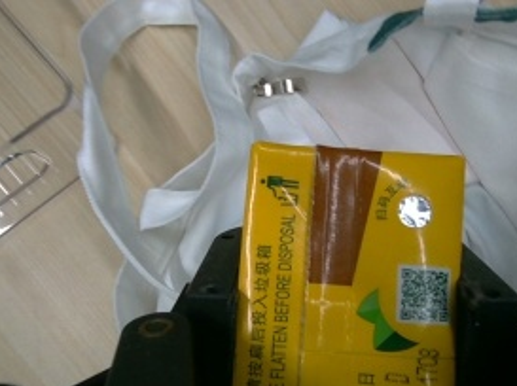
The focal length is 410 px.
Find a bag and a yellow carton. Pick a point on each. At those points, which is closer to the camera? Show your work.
Bag: at (506, 87), depth ≈ 21.5 cm
Yellow carton: at (351, 260), depth ≈ 7.7 cm
Compare the depths: 7.7 < 21.5
Closer to the camera: yellow carton
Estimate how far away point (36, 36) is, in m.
0.260
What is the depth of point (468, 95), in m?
0.228
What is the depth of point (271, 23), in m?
0.278
